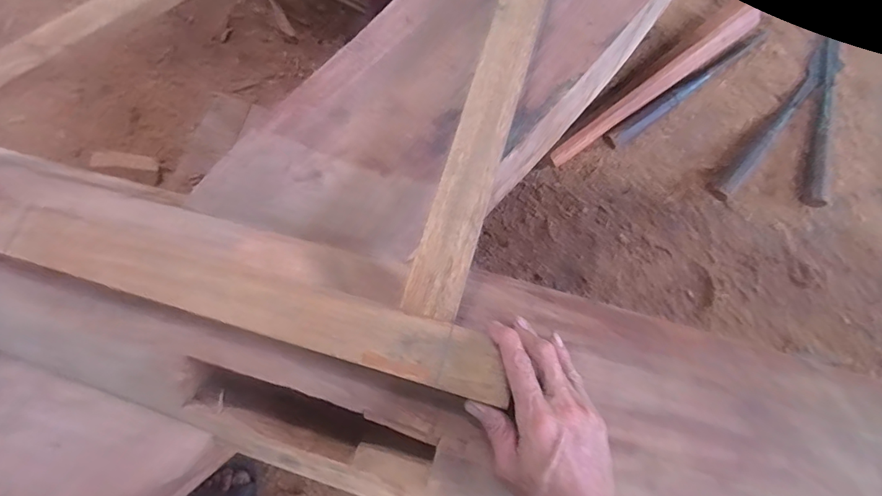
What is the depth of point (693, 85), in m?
0.843
